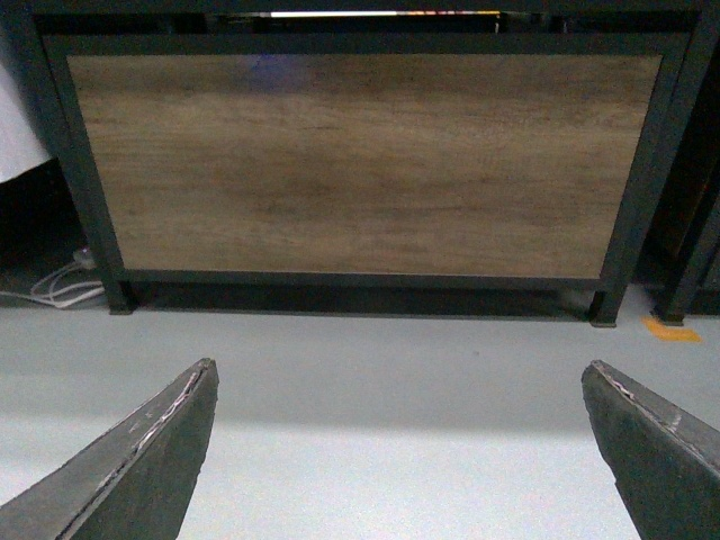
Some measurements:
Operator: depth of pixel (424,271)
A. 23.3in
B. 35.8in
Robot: B
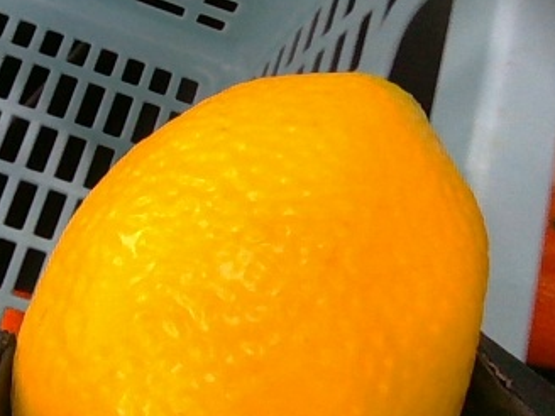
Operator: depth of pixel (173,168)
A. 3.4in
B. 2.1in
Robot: A
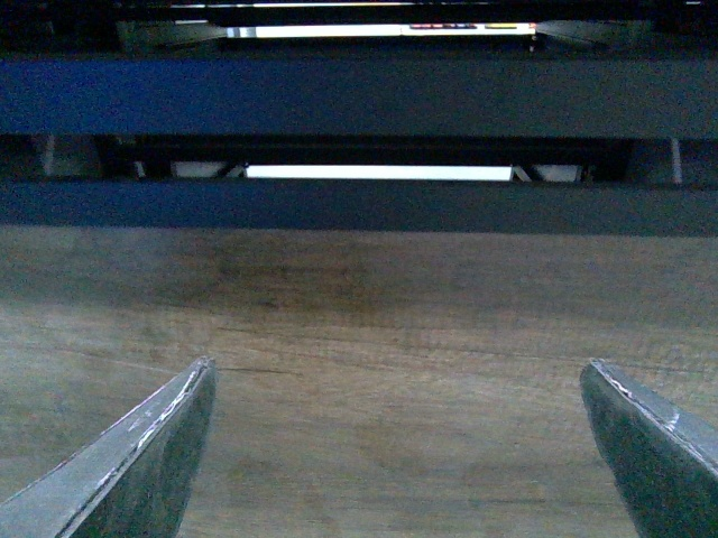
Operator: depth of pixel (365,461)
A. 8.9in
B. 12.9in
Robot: B
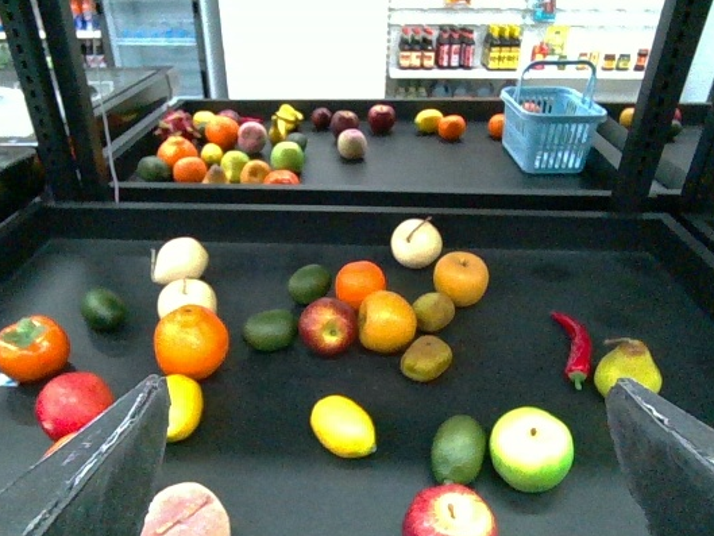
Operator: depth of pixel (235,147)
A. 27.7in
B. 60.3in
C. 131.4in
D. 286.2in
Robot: B
